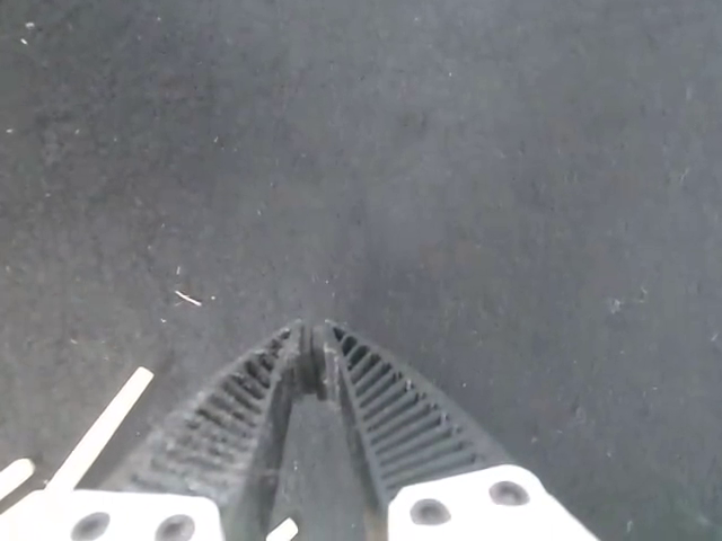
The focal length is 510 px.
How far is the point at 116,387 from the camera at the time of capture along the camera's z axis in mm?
146

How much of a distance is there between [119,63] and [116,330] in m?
0.081

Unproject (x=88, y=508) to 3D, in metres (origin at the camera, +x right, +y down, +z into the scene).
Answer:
(-0.038, 0.035, 0.073)

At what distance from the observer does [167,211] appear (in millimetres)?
154

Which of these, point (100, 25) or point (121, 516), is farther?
point (100, 25)

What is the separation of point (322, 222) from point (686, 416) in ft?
0.445

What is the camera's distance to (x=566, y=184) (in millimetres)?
172

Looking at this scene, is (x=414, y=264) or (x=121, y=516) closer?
(x=121, y=516)

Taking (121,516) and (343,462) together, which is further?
(343,462)

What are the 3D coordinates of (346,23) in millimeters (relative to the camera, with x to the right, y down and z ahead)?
(-3, -79, 169)

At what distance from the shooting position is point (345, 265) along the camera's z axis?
15.9 centimetres

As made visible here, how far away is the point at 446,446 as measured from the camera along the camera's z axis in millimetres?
89

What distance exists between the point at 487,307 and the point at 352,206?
5.4 cm

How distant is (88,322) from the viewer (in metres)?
0.147

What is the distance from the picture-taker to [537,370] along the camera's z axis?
0.538ft

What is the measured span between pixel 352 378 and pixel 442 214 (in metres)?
0.075

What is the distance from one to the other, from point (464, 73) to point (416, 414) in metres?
0.122

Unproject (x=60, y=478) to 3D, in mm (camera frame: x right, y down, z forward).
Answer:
(-80, 59, 140)

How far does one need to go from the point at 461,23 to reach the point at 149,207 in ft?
0.391

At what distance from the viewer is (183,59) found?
0.160 metres

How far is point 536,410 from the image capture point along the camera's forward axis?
0.533 ft
